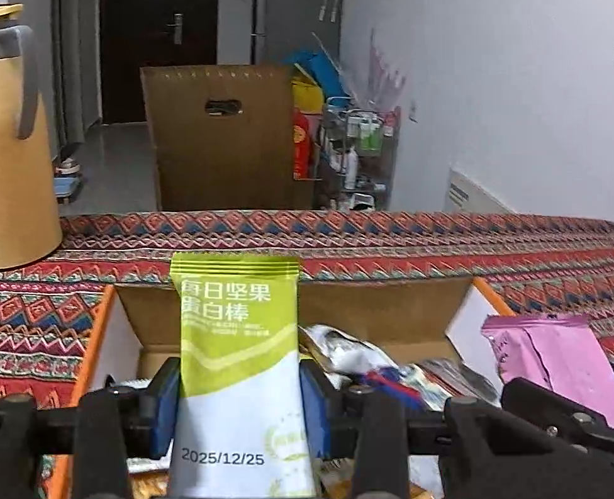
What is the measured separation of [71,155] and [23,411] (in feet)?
12.35

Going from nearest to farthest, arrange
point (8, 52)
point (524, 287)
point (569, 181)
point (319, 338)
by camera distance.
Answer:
1. point (319, 338)
2. point (8, 52)
3. point (524, 287)
4. point (569, 181)

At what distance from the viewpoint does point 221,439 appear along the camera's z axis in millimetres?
122

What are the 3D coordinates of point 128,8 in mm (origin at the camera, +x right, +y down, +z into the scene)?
(-1686, -2401, 3964)

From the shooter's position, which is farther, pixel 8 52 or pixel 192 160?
pixel 192 160

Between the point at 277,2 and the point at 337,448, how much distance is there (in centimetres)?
304.1

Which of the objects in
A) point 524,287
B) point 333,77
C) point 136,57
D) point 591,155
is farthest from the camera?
point 136,57

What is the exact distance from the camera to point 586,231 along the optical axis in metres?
0.76

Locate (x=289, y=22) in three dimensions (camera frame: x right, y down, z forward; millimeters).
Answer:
(-80, -1441, 2758)

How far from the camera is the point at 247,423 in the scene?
128 mm

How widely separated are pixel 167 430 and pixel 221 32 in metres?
4.79

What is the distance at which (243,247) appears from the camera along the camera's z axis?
23.14 inches

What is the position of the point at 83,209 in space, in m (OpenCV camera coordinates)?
(-1.256, -0.230, 2.449)

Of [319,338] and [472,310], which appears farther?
[472,310]

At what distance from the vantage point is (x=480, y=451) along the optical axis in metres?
0.08

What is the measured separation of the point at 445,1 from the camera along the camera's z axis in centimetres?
154.7

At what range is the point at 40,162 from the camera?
477 mm

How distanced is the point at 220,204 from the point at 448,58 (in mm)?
1047

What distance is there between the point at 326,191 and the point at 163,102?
4.135 feet

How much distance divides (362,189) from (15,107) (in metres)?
1.90

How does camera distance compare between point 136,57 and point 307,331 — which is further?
point 136,57

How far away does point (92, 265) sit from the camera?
50.8 cm

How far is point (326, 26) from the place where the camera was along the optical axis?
9.250 ft
